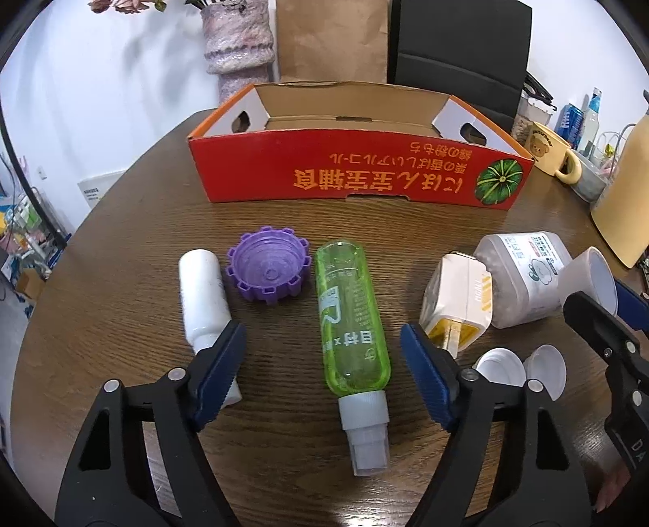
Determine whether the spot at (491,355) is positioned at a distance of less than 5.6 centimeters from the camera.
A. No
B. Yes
A
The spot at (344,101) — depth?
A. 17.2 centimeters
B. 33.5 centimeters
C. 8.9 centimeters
B
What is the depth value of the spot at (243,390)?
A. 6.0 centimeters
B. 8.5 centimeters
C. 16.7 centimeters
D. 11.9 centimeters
D
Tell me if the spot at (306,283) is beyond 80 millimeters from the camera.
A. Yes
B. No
A
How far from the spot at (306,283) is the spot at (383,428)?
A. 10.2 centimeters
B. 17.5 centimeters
A
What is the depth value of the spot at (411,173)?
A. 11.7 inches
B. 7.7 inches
B
